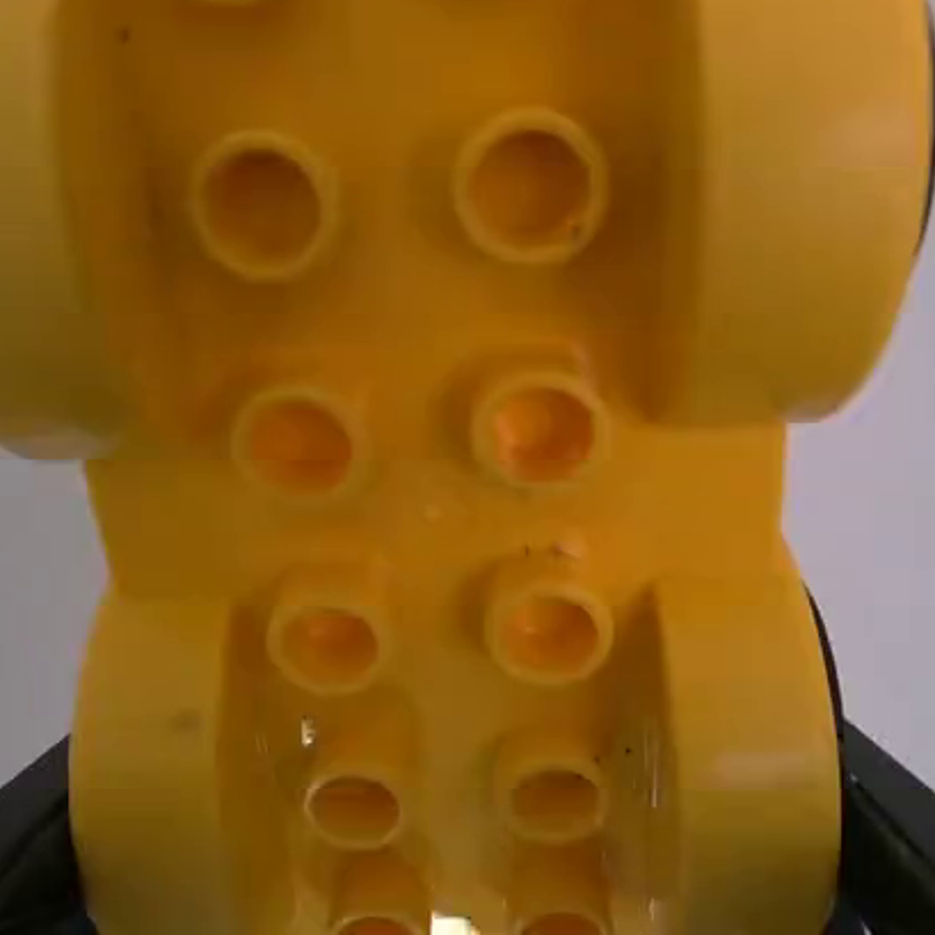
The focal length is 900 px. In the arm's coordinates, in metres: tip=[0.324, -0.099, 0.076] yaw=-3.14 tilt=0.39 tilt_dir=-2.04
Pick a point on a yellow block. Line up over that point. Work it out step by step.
Yellow block: pixel (417, 202)
Going straight down, the gripper lands at: (458, 718)
Offset right in the picture ≈ -0.008 m
Offset up in the picture ≈ 0.052 m
Picture right, in the arm's axes = (cos(yaw), sin(yaw)) = (cos(-3.14), sin(-3.14)) = (-1.000, -0.002)
Picture up, in the arm's axes = (-sin(yaw), cos(yaw)) = (0.002, -1.000)
Move = offset right × picture right + offset up × picture up = -0.008 × (-1.000, -0.002) + 0.052 × (0.002, -1.000) = (0.008, -0.052) m
Target = tip + move = (0.324, -0.099) + (0.008, -0.052) = (0.332, -0.151) m
Length of the move = √(0.008² + (-0.052)²) = 0.053 m
Lined up before the move (within 0.02 m)? 0.053 ≥ 0.02, so no
